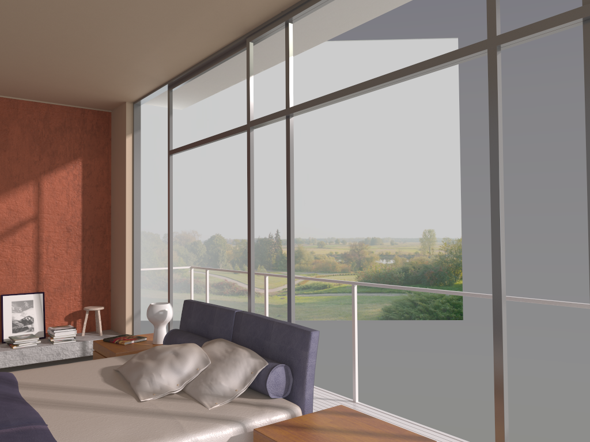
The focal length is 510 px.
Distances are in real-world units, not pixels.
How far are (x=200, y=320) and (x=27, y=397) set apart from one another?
1314 millimetres

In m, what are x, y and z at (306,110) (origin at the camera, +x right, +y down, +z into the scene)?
(0.08, -0.79, 3.65)

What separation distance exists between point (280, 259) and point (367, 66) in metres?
9.61

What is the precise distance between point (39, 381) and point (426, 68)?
3000 millimetres

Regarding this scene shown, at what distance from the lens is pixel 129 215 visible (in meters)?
6.31

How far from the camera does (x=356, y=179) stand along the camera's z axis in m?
23.1

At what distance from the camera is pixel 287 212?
3.84m

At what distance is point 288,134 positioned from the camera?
3830 mm

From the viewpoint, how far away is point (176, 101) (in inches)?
249

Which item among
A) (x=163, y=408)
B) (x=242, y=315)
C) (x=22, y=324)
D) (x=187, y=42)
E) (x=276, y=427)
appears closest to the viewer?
(x=276, y=427)

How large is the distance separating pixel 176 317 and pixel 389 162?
1198 cm

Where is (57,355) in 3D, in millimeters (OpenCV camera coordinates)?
(-2677, 1519, 5769)

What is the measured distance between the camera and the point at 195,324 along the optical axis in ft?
13.0

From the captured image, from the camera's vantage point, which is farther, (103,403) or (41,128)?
(41,128)

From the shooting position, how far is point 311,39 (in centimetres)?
438

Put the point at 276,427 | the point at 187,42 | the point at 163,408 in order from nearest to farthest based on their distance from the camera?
the point at 276,427
the point at 163,408
the point at 187,42

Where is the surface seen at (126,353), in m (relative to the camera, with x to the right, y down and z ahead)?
(-1.34, 1.06, 4.07)

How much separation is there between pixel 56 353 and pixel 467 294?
15.1 feet

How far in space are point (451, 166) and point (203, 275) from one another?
12223mm

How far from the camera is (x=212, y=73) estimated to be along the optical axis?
527cm

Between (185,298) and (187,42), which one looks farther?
(185,298)

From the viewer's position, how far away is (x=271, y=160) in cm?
2327

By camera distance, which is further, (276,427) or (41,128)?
(41,128)
